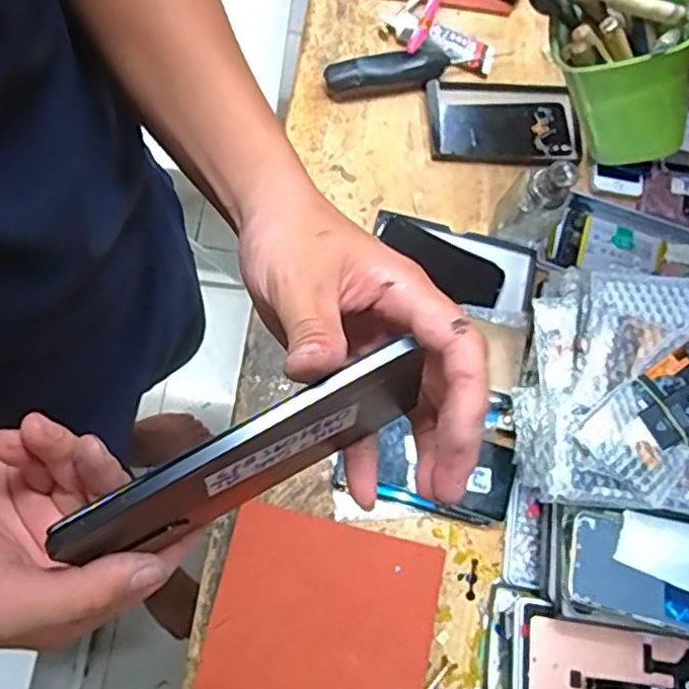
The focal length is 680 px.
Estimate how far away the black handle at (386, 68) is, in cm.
79.6
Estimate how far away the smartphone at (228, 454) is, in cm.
28.8
